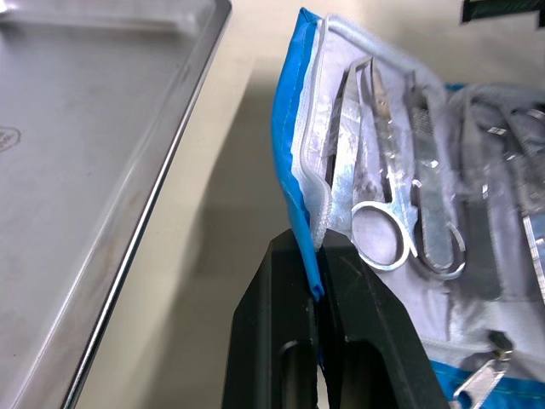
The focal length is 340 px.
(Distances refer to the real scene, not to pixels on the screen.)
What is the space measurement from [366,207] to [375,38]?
0.324 feet

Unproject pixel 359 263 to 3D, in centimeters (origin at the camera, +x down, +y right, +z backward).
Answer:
(1.3, 1.8, -7.1)

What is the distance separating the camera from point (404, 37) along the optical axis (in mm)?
248

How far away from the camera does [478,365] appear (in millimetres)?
96

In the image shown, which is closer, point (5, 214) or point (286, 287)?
point (286, 287)

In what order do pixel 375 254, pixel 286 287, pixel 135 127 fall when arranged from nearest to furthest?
pixel 286 287 < pixel 375 254 < pixel 135 127

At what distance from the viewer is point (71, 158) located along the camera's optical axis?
0.17 metres

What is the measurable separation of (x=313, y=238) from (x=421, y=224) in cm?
6.3

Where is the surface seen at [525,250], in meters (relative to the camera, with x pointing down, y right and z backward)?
(0.016, 0.088, -0.116)

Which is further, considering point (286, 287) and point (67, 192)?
point (67, 192)

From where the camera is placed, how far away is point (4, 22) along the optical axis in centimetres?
27.4

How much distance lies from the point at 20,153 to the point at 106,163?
0.168 feet

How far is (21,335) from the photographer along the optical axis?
4.25 inches

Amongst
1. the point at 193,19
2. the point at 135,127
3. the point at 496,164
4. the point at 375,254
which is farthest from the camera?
the point at 193,19

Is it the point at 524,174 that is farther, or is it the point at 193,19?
the point at 193,19

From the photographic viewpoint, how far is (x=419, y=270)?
0.11 m

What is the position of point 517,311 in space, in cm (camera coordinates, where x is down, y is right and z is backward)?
(3.4, 7.7, -10.5)

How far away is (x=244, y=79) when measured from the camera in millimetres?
210

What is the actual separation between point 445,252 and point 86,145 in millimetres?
174

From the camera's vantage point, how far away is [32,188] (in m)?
0.15

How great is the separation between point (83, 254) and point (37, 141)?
89 mm

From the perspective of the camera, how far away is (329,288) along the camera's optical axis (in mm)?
66
